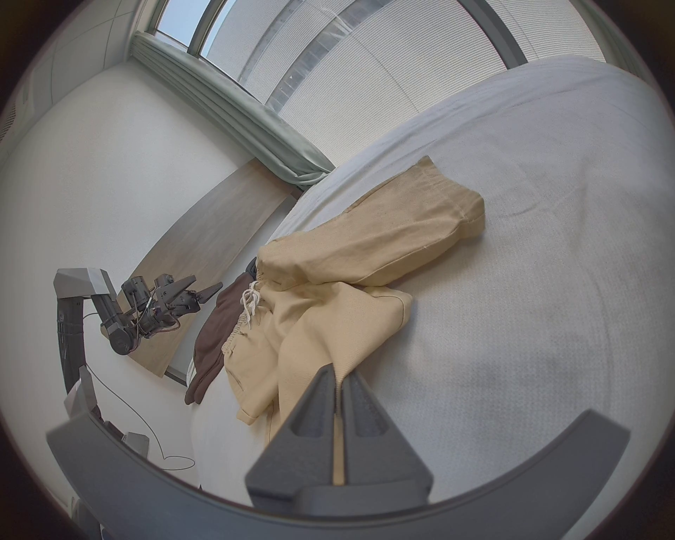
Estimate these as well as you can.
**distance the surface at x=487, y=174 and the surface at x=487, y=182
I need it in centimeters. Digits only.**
1.6

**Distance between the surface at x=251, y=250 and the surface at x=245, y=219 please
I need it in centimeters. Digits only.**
19.5

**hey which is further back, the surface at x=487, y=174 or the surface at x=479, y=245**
surface at x=487, y=174

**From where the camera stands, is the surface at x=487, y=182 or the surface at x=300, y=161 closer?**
surface at x=487, y=182

